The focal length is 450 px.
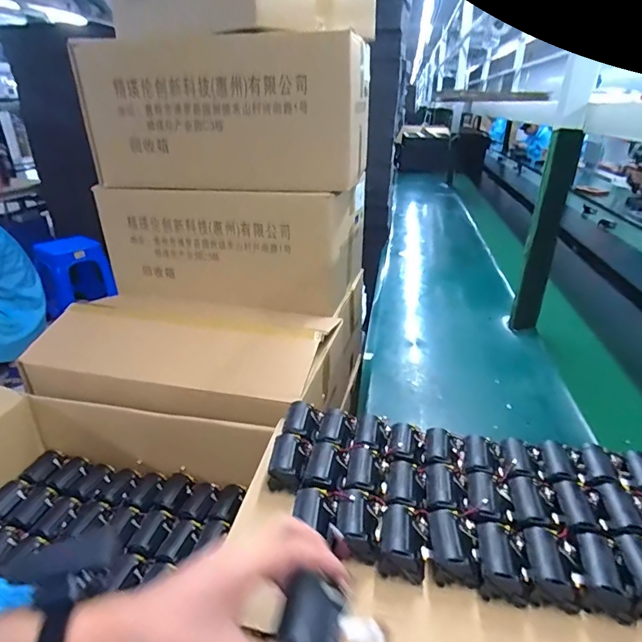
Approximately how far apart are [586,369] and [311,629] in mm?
977

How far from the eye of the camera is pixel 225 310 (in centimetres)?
100.8

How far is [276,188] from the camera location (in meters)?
0.848

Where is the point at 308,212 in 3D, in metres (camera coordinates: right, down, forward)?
(-0.023, -0.201, 0.836)

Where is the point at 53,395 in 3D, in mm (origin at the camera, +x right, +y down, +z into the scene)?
(-463, 128, 780)

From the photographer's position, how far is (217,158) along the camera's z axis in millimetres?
842

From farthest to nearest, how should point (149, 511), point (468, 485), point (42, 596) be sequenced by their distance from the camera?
point (149, 511) > point (468, 485) > point (42, 596)

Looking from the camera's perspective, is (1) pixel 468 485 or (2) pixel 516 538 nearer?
(2) pixel 516 538

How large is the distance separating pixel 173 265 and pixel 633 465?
86.3 centimetres

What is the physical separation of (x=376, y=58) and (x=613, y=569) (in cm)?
130.1

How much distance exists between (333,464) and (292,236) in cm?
46.5

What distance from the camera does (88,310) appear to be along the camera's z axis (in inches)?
35.07

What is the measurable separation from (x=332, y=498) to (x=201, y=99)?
684mm

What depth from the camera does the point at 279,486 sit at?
0.551 metres

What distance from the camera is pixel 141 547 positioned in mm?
628

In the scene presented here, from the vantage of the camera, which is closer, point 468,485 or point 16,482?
point 468,485

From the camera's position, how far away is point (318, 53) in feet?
2.391

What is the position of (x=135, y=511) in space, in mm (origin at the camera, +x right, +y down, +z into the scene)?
(-283, 292, 689)

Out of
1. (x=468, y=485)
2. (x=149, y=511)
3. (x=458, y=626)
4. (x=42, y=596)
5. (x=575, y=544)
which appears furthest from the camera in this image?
(x=149, y=511)

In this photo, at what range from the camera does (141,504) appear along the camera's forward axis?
70.2 centimetres

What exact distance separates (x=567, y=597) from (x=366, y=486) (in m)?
0.219

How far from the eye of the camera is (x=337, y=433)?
612mm

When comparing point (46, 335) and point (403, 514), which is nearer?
point (403, 514)
